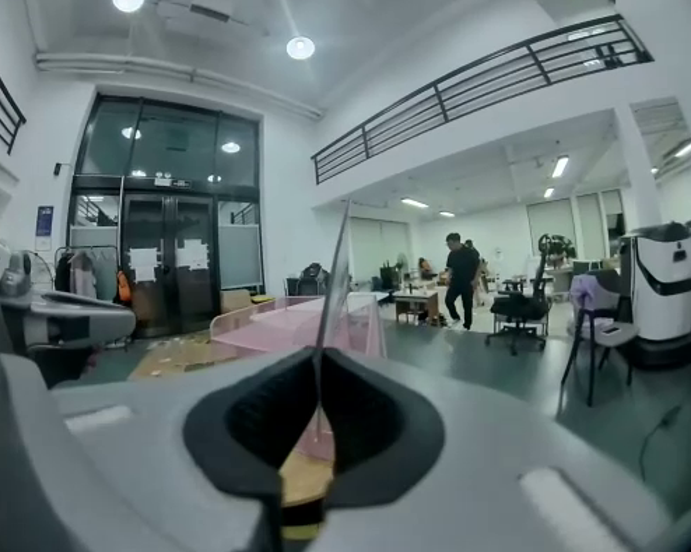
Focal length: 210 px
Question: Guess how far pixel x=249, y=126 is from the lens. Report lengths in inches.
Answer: Its depth is about 144.0 in.

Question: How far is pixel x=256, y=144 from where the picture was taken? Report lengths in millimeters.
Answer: I'd estimate 3818 mm.

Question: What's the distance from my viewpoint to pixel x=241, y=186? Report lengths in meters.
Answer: Looks like 3.666 m.

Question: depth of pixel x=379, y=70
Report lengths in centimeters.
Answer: 300.3 cm or so.

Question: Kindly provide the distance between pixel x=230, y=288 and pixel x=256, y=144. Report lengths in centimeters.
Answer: That's roughly 315.9 cm.

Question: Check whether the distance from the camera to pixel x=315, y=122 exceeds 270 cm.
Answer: Yes.

